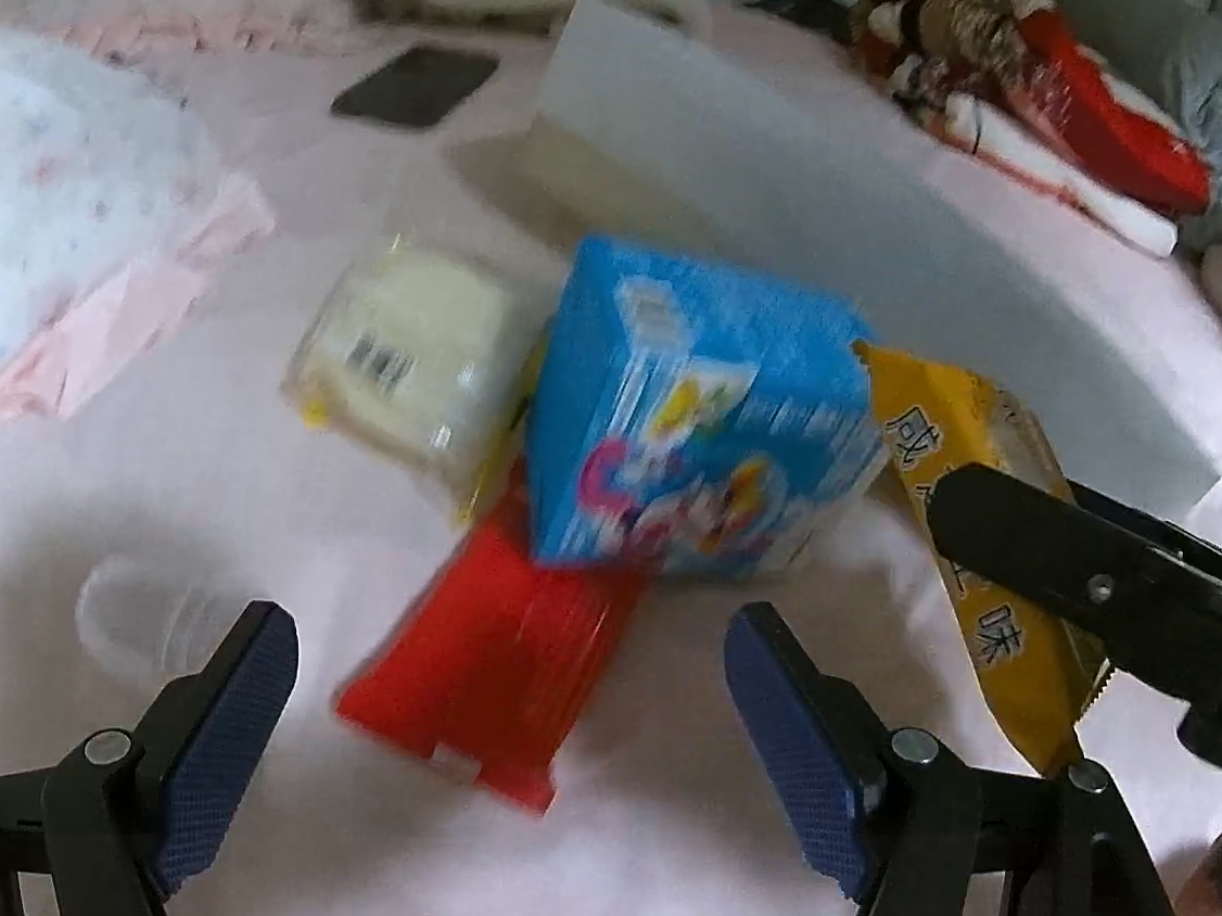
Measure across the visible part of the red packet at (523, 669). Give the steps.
Physical span ≈ 5.9 cm
Opposite edges: (426, 594), (579, 712)
Span in pixels = sqrt((579 - 426)^2 + (712 - 594)^2) = 193 px
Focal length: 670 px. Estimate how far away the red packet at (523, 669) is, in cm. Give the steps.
Depth = focal length * physical span / span in pixels = 670 * 5.9 / 193 = 20.5 cm
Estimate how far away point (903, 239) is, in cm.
19.5
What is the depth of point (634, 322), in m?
0.17
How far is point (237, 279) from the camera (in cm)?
30.7
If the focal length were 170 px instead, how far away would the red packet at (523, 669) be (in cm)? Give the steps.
Depth = focal length * physical span / span in pixels = 170 * 5.9 / 193 = 5.2 cm
